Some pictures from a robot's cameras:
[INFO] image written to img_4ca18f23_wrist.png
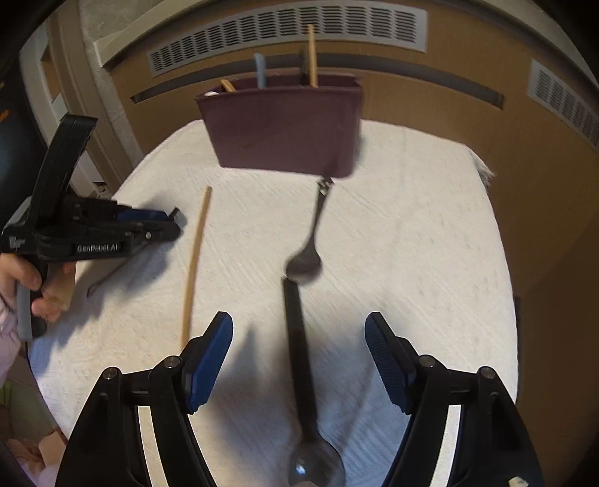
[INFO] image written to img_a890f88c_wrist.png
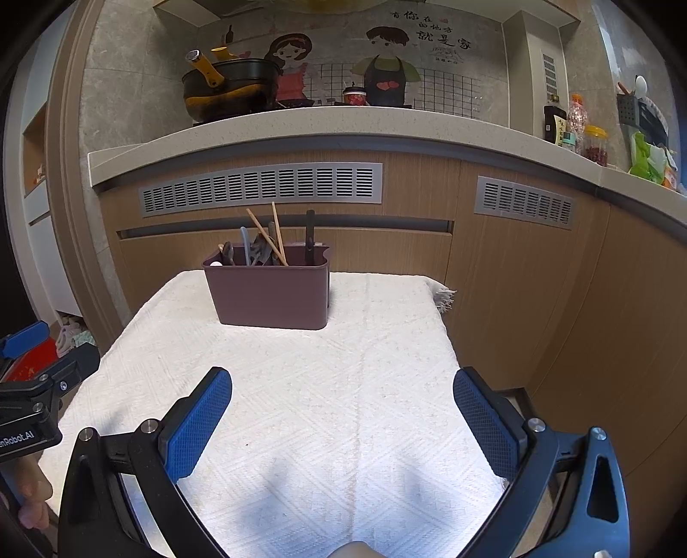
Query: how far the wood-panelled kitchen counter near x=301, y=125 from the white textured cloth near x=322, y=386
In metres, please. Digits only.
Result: 0.426
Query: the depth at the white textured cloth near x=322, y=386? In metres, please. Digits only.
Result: 0.296
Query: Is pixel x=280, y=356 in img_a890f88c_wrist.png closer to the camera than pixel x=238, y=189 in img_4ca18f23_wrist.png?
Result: nope
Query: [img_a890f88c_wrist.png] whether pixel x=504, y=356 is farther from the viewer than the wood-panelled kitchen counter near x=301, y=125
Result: yep
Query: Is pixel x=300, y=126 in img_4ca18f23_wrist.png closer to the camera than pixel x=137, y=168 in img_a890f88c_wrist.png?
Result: yep
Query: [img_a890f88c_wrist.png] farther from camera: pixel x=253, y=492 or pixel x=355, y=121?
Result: pixel x=355, y=121
